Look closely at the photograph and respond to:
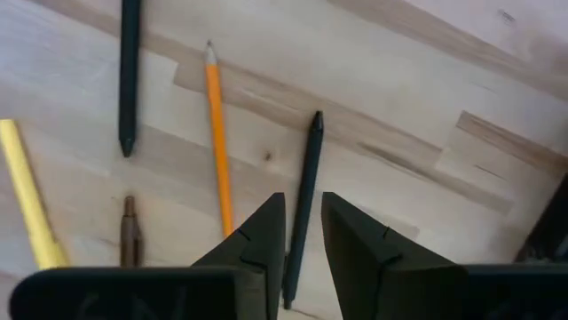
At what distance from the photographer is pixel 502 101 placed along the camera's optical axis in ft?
0.620

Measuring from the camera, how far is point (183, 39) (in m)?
0.170

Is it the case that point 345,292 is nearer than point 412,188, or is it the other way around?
point 345,292

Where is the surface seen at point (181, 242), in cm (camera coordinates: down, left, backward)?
(5.8, 7.0, -19.9)

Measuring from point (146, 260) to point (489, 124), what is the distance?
253 mm

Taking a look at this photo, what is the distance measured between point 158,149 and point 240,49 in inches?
3.22

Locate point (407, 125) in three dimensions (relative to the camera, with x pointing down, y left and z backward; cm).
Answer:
(-2.1, -8.2, -18.9)

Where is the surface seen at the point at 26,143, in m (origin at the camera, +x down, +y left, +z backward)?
(-0.009, 0.161, -0.179)

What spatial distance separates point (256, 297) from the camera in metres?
0.051

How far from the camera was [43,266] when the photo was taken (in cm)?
19.2

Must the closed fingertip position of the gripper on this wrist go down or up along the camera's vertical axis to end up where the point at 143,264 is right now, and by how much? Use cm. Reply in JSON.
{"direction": "down", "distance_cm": 5.6}

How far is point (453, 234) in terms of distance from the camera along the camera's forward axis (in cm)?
20.9

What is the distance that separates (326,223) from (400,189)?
0.405 feet

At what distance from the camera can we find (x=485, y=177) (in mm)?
200

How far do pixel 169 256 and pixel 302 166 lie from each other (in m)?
0.112

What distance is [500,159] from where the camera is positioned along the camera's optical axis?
0.198 metres

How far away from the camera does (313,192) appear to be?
196mm

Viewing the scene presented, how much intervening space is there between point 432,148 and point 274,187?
0.360 feet

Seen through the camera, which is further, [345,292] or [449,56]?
[449,56]

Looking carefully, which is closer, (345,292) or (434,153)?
(345,292)

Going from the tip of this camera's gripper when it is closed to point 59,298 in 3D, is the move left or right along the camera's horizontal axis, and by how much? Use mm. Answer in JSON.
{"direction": "left", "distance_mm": 38}

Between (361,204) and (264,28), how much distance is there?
0.429 ft

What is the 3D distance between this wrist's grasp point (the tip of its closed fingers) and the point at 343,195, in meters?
0.094

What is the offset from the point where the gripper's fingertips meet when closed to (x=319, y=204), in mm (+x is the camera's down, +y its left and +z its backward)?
(14, -14, -90)

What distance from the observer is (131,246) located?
0.643ft
